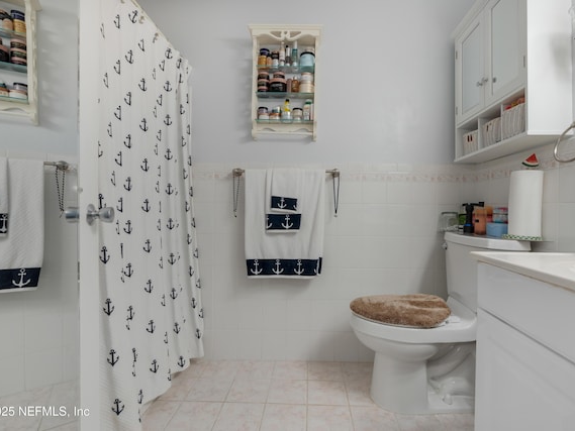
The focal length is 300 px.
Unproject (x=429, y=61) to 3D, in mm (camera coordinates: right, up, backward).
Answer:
(841, 911, -1709)

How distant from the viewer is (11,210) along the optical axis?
2.28 ft

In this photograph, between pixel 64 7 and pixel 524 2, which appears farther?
pixel 524 2

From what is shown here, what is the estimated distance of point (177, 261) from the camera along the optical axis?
1511 millimetres

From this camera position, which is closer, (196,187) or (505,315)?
(505,315)

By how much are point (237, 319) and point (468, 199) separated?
1.56 m

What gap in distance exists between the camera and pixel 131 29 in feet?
4.05

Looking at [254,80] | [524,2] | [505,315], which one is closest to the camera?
[505,315]

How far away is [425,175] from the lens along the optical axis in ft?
5.67

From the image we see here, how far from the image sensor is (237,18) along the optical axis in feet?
5.87

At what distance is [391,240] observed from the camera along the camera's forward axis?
1.75 meters

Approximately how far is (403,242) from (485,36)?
1.09 meters

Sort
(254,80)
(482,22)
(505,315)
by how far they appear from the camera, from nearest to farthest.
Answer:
(505,315) < (482,22) < (254,80)

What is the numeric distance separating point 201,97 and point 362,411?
6.18ft

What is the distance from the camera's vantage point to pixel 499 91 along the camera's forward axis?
48.6 inches

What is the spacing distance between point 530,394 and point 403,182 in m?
1.27

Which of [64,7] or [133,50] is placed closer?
[64,7]

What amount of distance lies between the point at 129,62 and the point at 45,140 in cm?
63

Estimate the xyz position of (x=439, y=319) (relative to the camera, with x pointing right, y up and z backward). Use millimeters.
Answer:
(643, -441, -1227)

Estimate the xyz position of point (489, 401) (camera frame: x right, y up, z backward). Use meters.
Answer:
(0.55, -0.50, -0.78)

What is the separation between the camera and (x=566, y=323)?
1.74 ft

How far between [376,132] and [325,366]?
142 cm

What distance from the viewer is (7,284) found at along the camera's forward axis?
63 cm
